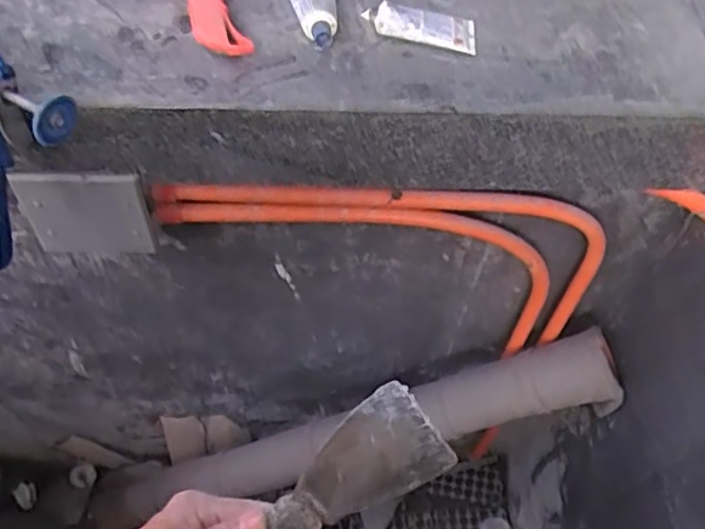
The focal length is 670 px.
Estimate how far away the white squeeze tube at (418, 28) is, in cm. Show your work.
Edges: (361, 13), (475, 39)
Real size ~ 11.0 cm
Size in the image = sqrt((475 - 361)**2 + (39 - 13)**2) = 117 px
Distance = focal length * real size / size in the image = 670 * 11.0 / 117 = 63.0 cm
